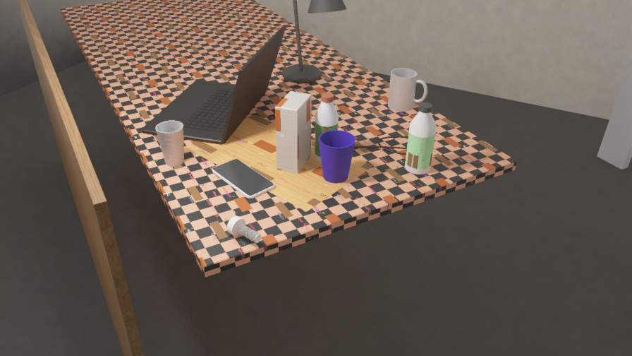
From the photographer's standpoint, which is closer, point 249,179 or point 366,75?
point 249,179

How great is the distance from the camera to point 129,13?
238.5 centimetres

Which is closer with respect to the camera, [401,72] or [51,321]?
[401,72]

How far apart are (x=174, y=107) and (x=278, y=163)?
451 mm

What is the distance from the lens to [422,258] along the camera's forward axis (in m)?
2.22

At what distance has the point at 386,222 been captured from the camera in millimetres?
2412

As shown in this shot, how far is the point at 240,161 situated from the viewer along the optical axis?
1.35 metres

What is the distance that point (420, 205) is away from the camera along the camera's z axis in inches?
99.11

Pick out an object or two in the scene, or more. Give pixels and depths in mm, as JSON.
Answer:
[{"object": "phone", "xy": [243, 178], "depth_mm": 1283}, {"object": "mug", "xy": [404, 90], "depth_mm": 1572}, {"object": "bolt", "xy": [242, 229], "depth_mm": 1095}, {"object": "box", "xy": [293, 131], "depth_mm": 1257}]

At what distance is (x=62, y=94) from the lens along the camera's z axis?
1.19 m

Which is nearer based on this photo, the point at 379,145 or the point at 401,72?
the point at 379,145

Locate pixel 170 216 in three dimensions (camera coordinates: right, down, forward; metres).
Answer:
(-0.649, 0.171, 2.425)

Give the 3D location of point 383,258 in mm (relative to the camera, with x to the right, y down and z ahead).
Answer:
(274, 325, 2212)

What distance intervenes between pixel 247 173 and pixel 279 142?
10.8 cm

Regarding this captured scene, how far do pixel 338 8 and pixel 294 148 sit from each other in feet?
1.56

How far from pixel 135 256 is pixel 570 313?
1.68 metres

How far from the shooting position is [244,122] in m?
1.54

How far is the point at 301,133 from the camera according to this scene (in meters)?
1.28
